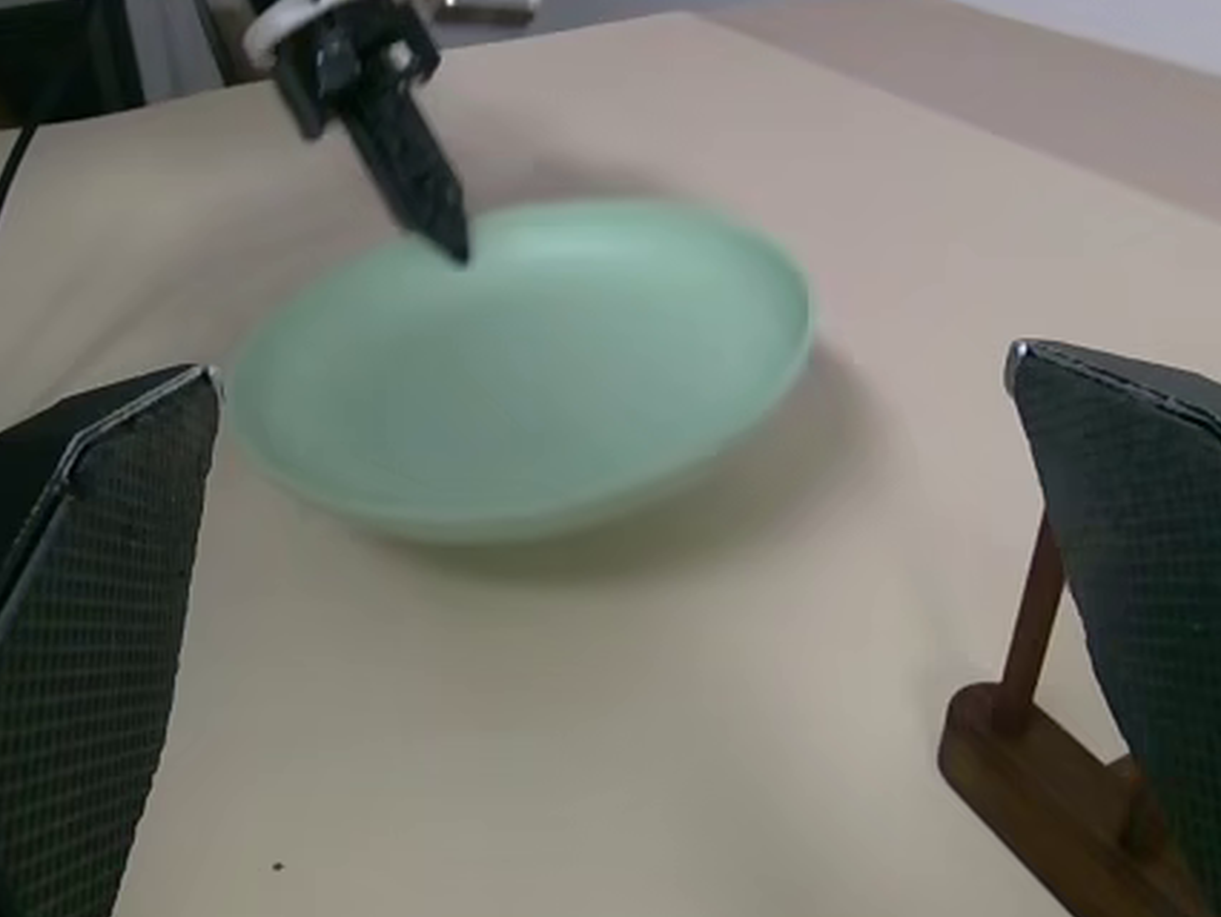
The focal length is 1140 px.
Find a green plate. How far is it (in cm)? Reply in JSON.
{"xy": [677, 302], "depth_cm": 45.3}
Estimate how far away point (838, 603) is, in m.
0.32
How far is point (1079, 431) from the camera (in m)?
0.09
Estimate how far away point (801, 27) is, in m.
0.86
